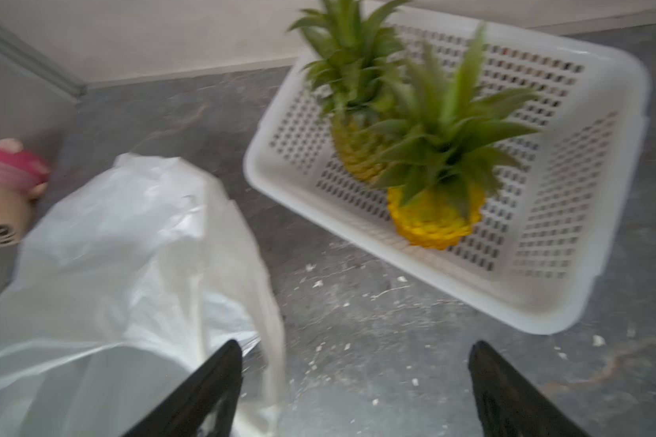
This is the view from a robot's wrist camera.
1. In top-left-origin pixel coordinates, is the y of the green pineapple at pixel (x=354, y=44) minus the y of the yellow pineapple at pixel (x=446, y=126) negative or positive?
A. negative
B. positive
A.
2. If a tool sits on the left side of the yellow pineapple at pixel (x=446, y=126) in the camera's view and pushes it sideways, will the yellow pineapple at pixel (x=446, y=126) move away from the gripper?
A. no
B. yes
B.
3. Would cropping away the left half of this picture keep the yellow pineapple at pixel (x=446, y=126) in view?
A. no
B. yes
B.
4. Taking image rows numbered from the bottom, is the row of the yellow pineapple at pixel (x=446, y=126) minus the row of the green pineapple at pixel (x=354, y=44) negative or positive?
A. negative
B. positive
A.
